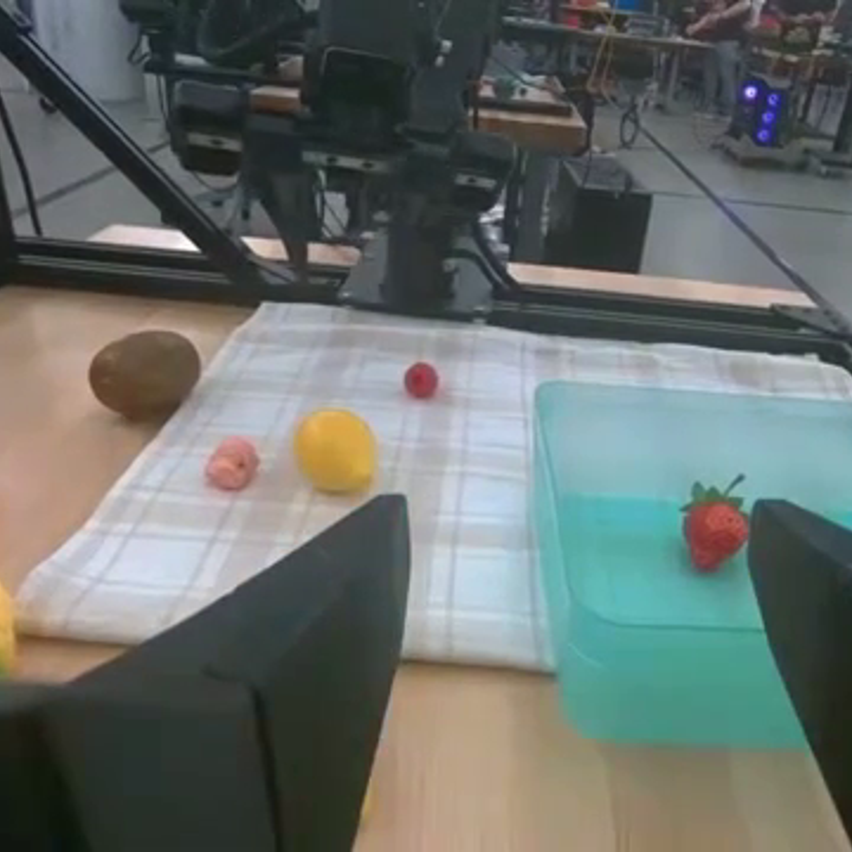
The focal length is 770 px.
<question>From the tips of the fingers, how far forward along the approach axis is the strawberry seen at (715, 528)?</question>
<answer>Roughly 9.5 in.</answer>
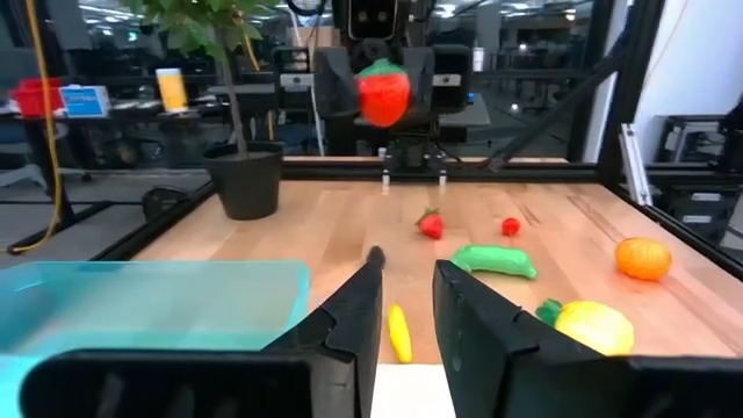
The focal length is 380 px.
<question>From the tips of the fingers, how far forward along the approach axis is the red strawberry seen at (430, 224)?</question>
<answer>Roughly 14.9 in.</answer>
